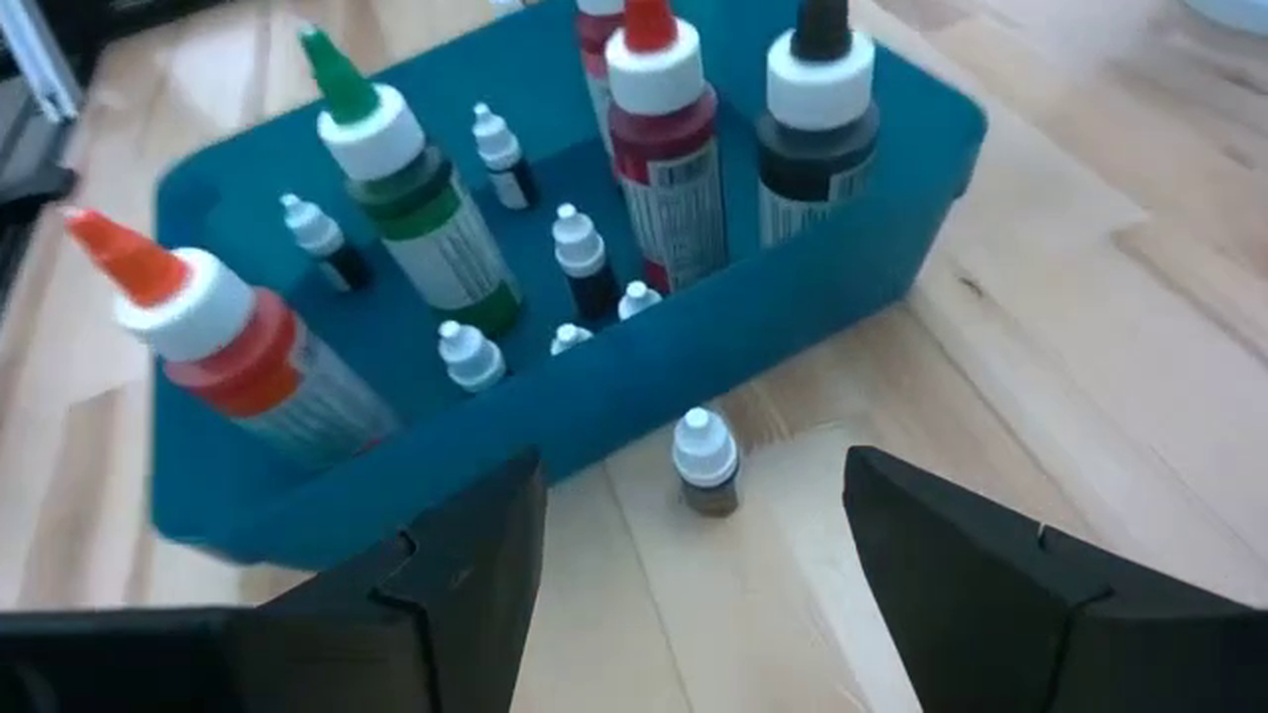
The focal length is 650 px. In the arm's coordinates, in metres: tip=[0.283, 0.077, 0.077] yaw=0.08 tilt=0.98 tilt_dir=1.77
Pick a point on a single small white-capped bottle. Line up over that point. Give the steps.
Single small white-capped bottle: pixel (702, 460)
Spot straight below the gripper: (730, 610)
Gap right in the image: about -0.003 m
Gap up in the image: about 0.030 m
Image right, in the arm's axes = (cos(yaw), sin(yaw)) = (cos(0.08), sin(0.08)) = (0.997, 0.080)
Image up, in the arm's axes = (-sin(yaw), cos(yaw)) = (-0.080, 0.997)
Move = gap right * image right + gap up * image up = -0.003 * (0.997, 0.080) + 0.030 * (-0.080, 0.997) = (-0.005, 0.030) m
Goal = tip + move = (0.283, 0.077) + (-0.005, 0.030) = (0.278, 0.107) m
Length of the move = sqrt((-0.005)^2 + 0.030^2) = 0.030 m
Already lined up (within 0.02 m)? 0.030 >= 0.02, so no
